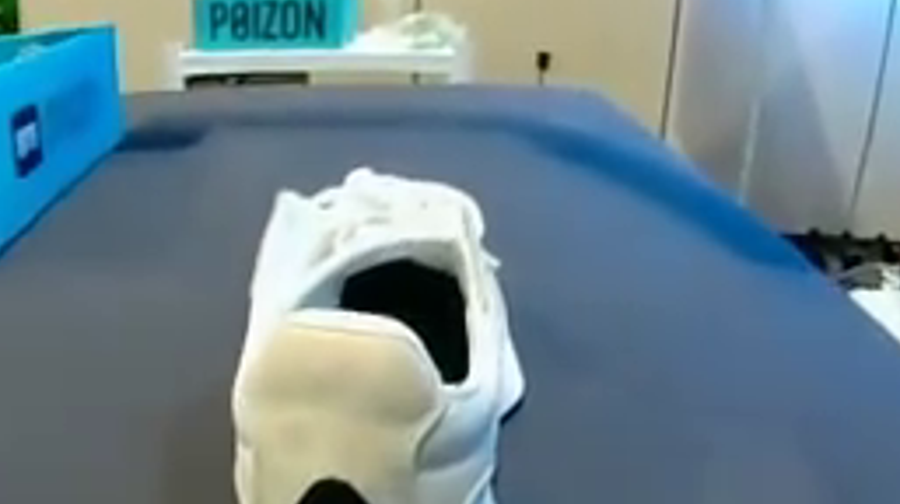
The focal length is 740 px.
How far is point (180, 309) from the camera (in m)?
0.427
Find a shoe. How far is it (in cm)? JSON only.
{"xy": [376, 411], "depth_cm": 17.9}
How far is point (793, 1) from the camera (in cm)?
211.8
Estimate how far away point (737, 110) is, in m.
2.280
